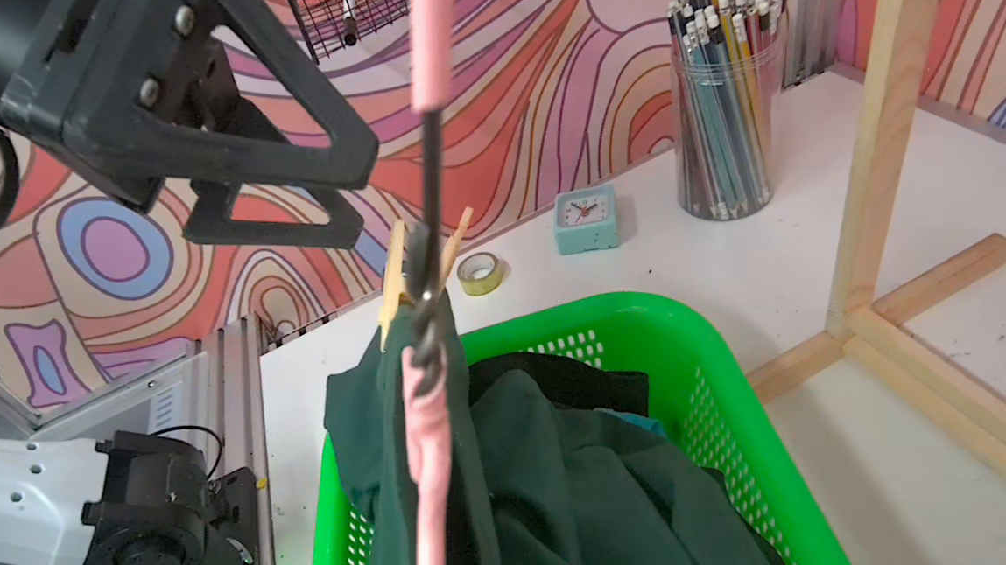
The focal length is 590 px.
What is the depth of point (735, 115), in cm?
49.0
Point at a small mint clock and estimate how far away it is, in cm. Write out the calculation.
Location: (586, 209)
Endpoints: (554, 224), (616, 215)
Size in pixels = √((616 - 554)² + (224 - 215)²) = 63 px
Actual size ≈ 6.0 cm
Distance = focal length × actual size / size in pixels = 590 × 6.0 / 63 = 56.2 cm
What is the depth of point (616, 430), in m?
0.36
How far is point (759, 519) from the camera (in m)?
0.30
